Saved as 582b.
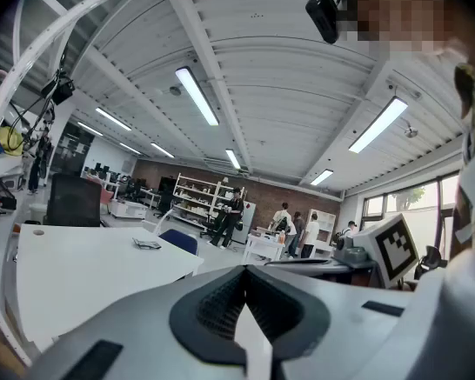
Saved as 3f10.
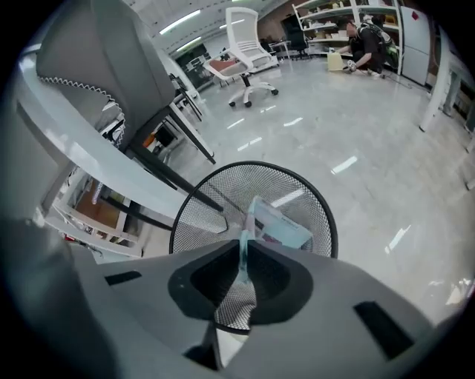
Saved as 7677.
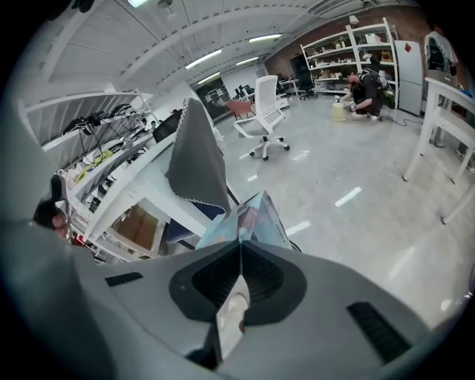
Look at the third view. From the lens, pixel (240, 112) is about 314 cm away.
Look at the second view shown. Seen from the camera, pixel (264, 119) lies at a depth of 74 cm.
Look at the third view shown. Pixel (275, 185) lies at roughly 100 cm from the camera.
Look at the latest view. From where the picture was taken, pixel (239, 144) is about 211 cm away.
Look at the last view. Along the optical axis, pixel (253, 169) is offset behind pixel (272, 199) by 42 cm.
